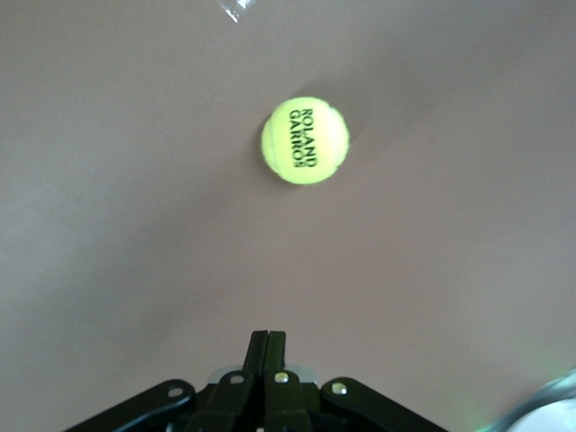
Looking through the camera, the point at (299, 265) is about 356 mm away.
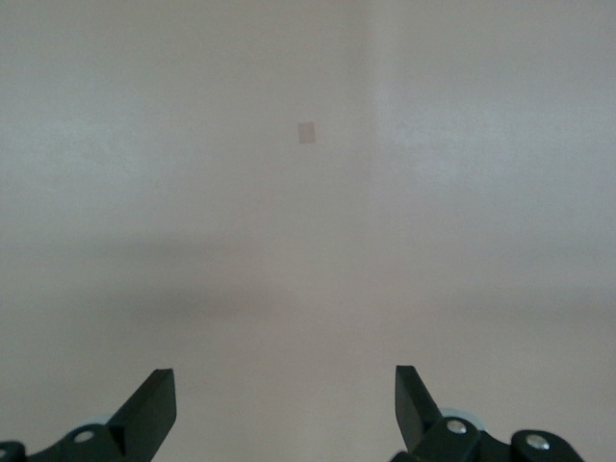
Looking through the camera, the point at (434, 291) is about 577 mm away.
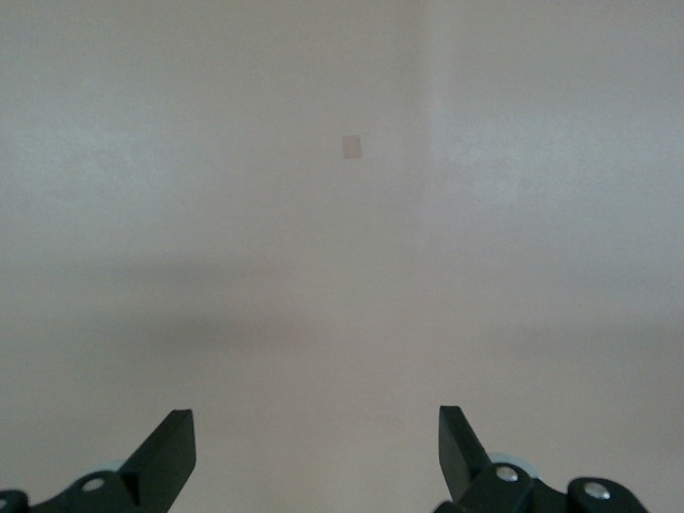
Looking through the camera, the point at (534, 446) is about 598 mm away.
